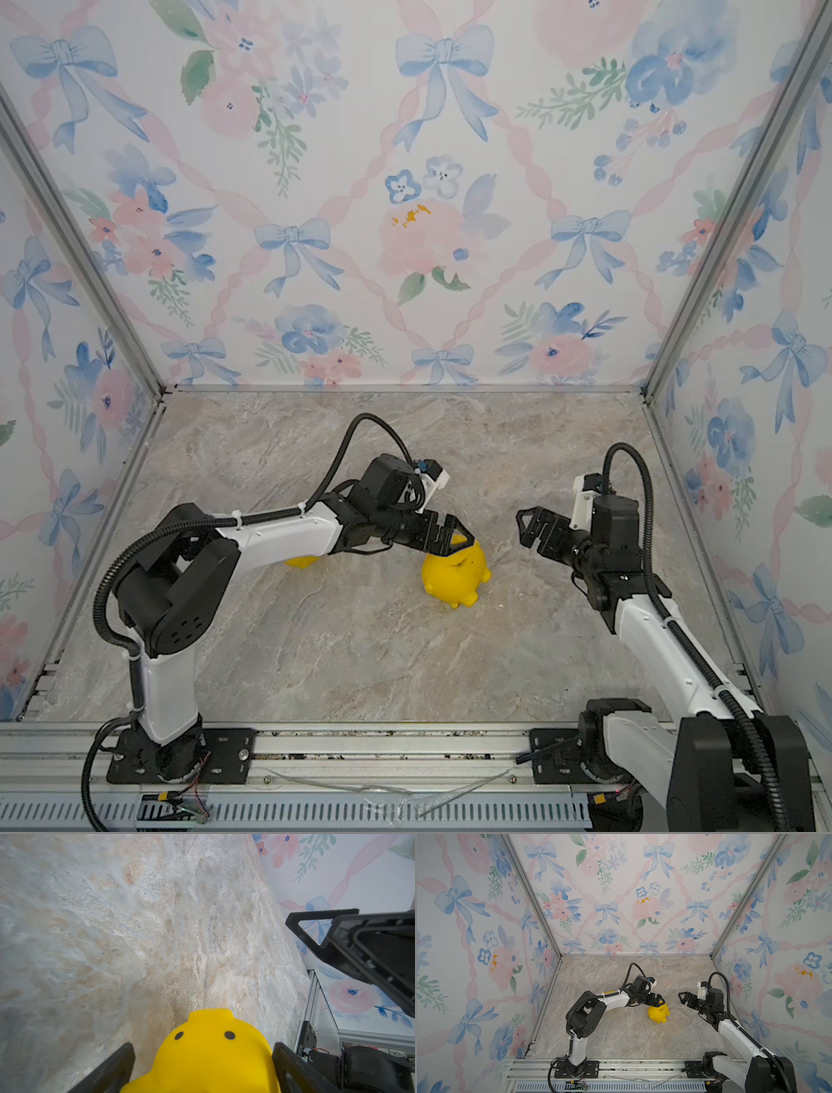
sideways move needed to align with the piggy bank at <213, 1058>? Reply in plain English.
With respect to the gripper tips, the lateral displacement of the piggy bank at <213, 1058> is 0.5 centimeters right.
